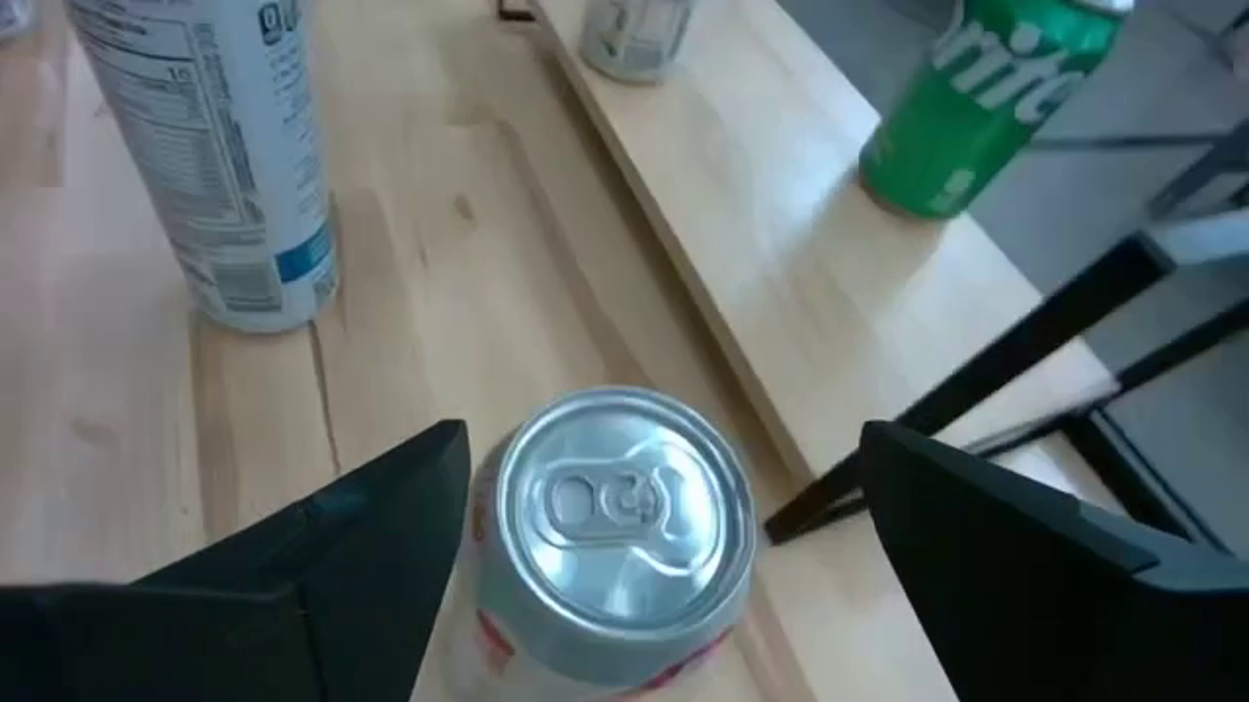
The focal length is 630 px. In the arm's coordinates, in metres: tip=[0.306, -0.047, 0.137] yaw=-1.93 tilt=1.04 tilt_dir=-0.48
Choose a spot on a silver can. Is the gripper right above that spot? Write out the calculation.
Silver can: pixel (648, 41)
Spot straight below the gripper: (650, 514)
Gap right in the image ~ 0.016 m
Gap up in the image ~ 0.282 m
Image right, in the arm's axes = (cos(yaw), sin(yaw)) = (cos(-1.93), sin(-1.93)) = (-0.352, -0.936)
Image up, in the arm's axes = (-sin(yaw), cos(yaw)) = (0.936, -0.352)
Move = gap right * image right + gap up * image up = 0.016 * (-0.352, -0.936) + 0.282 * (0.936, -0.352) = (0.258, -0.114) m
Goal = tip + move = (0.306, -0.047) + (0.258, -0.114) = (0.564, -0.161) m
Length of the move = sqrt(0.258**2 + (-0.114)**2) = 0.282 m
Lined up (within 0.02 m)? 0.282 >= 0.02, so no
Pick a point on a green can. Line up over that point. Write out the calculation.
Green can: pixel (1021, 49)
Spot straight below the gripper: (650, 514)
Gap right in the image ~ 0.162 m
Gap up in the image ~ 0.211 m
Image right, in the arm's axes = (cos(yaw), sin(yaw)) = (cos(-1.93), sin(-1.93)) = (-0.352, -0.936)
Image up, in the arm's axes = (-sin(yaw), cos(yaw)) = (0.936, -0.352)
Move = gap right * image right + gap up * image up = 0.162 * (-0.352, -0.936) + 0.211 * (0.936, -0.352) = (0.140, -0.226) m
Goal = tip + move = (0.306, -0.047) + (0.140, -0.226) = (0.446, -0.273) m
Length of the move = sqrt(0.140**2 + (-0.226)**2) = 0.266 m
Already lined up (within 0.02 m)? 0.266 >= 0.02, so no
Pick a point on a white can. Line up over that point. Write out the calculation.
White can: pixel (198, 59)
Spot straight below the gripper: (650, 514)
Gap right in the image ~ -0.124 m
Gap up in the image ~ 0.111 m
Image right, in the arm's axes = (cos(yaw), sin(yaw)) = (cos(-1.93), sin(-1.93)) = (-0.352, -0.936)
Image up, in the arm's axes = (-sin(yaw), cos(yaw)) = (0.936, -0.352)
Move = gap right * image right + gap up * image up = -0.124 * (-0.352, -0.936) + 0.111 * (0.936, -0.352) = (0.148, 0.077) m
Goal = tip + move = (0.306, -0.047) + (0.148, 0.077) = (0.454, 0.030) m
Length of the move = sqrt(0.148**2 + 0.077**2) = 0.167 m
Already lined up (within 0.02 m)? 0.167 >= 0.02, so no
